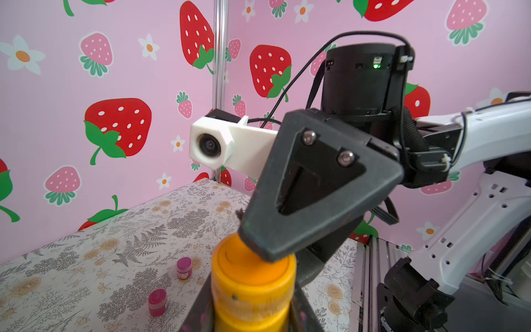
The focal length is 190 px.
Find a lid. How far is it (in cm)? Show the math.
Position in the image: (242, 265)
Endpoints: (219, 250), (279, 278)
Apparent size = sqrt((279 - 219)^2 + (278 - 250)^2) = 66 px
Physical size ≈ 2.4 cm
Distance = focal length * physical size / apparent size = 190 * 2.4 / 66 = 6.9 cm
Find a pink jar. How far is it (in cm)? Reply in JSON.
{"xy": [185, 262], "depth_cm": 43.1}
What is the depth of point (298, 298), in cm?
7.1
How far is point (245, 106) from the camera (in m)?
0.762
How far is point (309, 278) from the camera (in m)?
0.114
